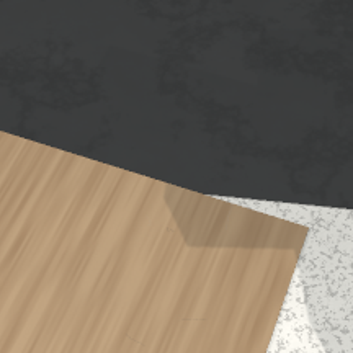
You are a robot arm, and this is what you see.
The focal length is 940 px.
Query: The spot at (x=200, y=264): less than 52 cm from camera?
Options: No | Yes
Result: Yes
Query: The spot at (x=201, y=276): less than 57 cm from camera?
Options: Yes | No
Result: Yes
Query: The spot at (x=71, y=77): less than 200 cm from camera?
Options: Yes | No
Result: Yes
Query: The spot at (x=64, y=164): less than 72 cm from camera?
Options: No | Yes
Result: Yes
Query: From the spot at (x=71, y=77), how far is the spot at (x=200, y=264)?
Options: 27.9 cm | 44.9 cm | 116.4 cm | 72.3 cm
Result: 116.4 cm
